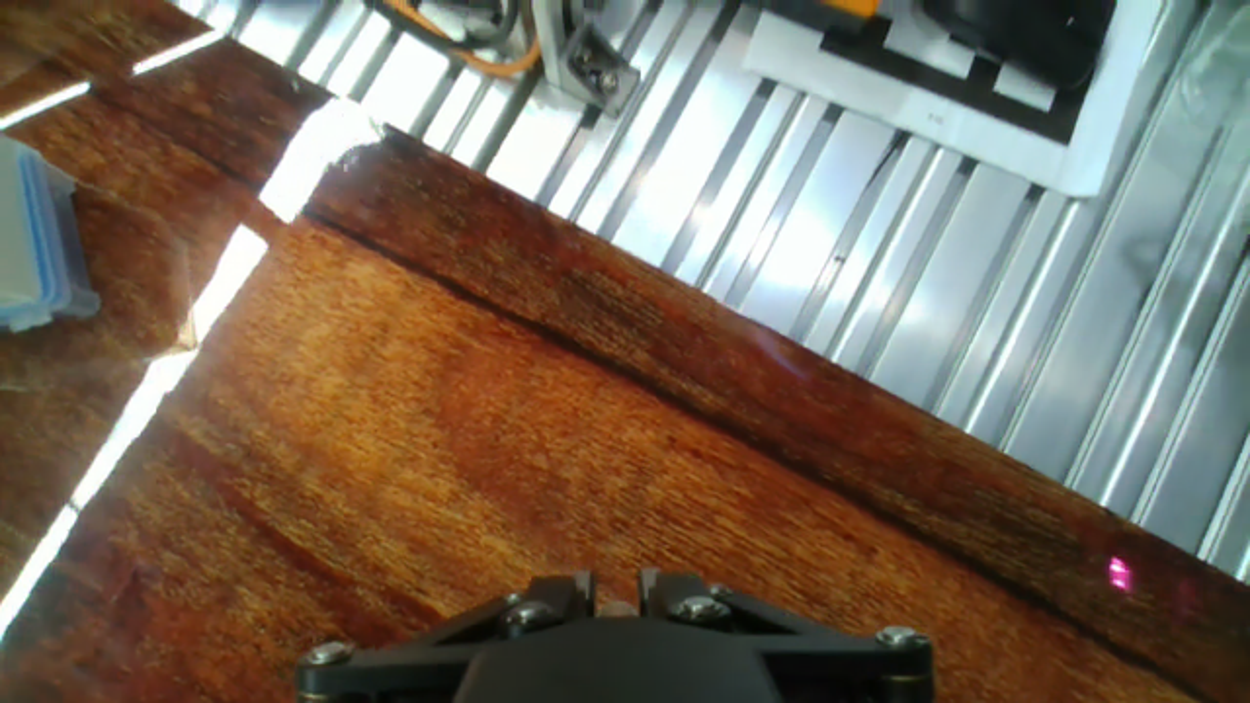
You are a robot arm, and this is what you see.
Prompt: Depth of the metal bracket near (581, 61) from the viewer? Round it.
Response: 19 inches

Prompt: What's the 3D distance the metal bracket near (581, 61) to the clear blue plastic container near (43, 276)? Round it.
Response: 11 inches

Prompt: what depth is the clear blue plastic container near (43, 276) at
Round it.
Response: 17 inches

